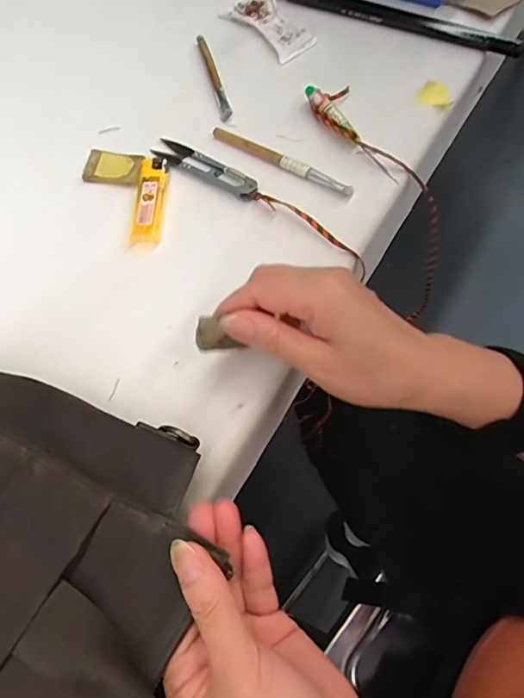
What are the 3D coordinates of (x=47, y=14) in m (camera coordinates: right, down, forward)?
(-0.229, -0.358, 0.520)

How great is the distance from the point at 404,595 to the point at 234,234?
0.366 meters

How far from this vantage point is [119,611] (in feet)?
0.772

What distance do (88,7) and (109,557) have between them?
55.6cm

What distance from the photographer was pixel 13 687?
216 mm

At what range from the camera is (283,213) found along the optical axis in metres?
0.371

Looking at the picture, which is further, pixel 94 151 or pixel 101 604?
pixel 94 151

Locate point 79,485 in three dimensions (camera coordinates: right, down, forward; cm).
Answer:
(-9.0, 6.8, 24.1)

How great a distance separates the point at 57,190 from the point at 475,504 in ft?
1.597

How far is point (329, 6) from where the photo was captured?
46.9cm

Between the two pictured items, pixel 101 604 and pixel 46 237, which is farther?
pixel 46 237

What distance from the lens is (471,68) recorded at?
441 mm

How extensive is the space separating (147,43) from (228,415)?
1.324ft

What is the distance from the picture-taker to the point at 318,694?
8.73 inches

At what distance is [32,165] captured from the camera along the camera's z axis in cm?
41.4

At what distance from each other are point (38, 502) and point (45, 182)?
0.912 feet

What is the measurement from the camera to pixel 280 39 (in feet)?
1.504

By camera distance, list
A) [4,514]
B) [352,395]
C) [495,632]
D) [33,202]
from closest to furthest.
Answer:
[4,514], [352,395], [495,632], [33,202]

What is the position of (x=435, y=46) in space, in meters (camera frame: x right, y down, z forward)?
(0.156, -0.271, 0.436)

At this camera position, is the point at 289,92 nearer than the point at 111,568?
No

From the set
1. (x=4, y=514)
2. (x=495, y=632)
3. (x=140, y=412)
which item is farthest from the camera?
(x=495, y=632)

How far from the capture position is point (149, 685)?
0.225 m

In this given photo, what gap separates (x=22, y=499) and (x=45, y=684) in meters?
0.081
